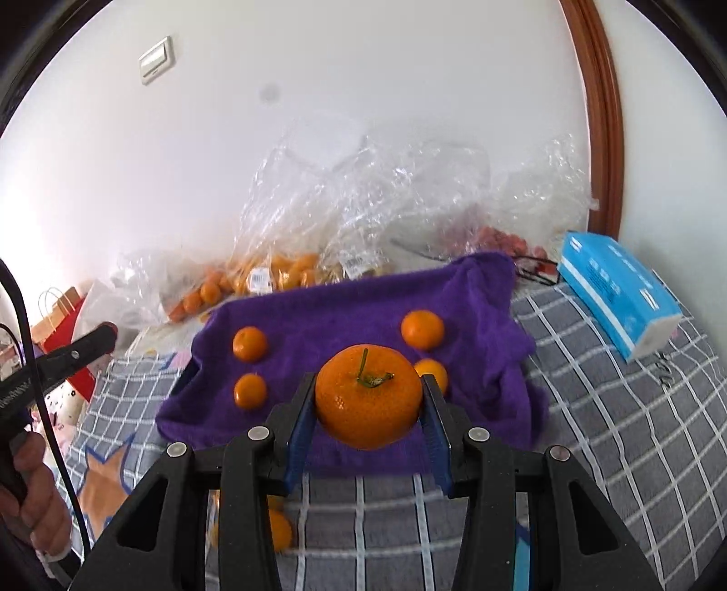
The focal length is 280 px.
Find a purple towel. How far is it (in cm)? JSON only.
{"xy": [336, 313], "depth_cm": 33.6}
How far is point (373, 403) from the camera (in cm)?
9.3
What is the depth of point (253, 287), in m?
0.42
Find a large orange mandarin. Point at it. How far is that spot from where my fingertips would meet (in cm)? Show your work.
Where the fingertips would meet: pixel (371, 386), depth: about 12.9 cm
Large orange mandarin: pixel (367, 402), depth: about 9.3 cm
Forward = object depth - fingertip depth = 9.3 - 12.9 = -3.6 cm
Right of the fingertips: about -0.2 cm
Down from the fingertips: about -0.5 cm
Distance = sqrt(forward^2 + right^2 + down^2) = sqrt((-3.6)^2 + (-0.2)^2 + (-0.5)^2) = 3.6 cm
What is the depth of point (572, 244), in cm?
25.0
